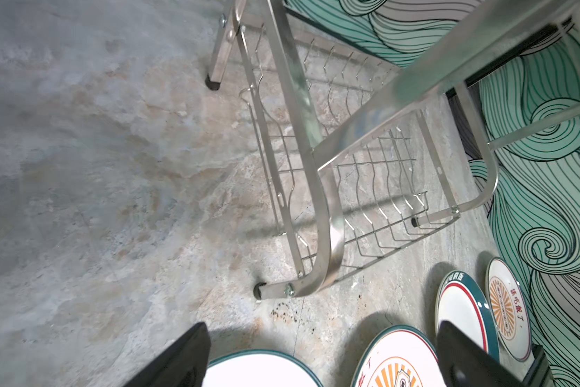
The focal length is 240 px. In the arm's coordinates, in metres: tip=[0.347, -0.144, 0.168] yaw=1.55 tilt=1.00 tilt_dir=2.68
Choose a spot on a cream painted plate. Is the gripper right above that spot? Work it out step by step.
Cream painted plate: at (256, 374)
Spot straight below the gripper: (224, 317)
Offset right in the picture ≈ 0.031 m
Offset up in the picture ≈ -0.043 m
Picture right, in the arm's axes = (cos(yaw), sin(yaw)) = (cos(1.55), sin(1.55)) = (0.021, 1.000)
Picture up, in the arm's axes = (-sin(yaw), cos(yaw)) = (-1.000, 0.021)
Move = offset right × picture right + offset up × picture up = 0.031 × (0.021, 1.000) + (-0.043) × (-1.000, 0.021) = (0.044, 0.030) m
Target = tip + move = (0.347, -0.144) + (0.044, 0.030) = (0.391, -0.114) m
Length of the move = √(0.044² + 0.030²) = 0.053 m
Lined up (within 0.02 m)? 0.053 ≥ 0.02, so no
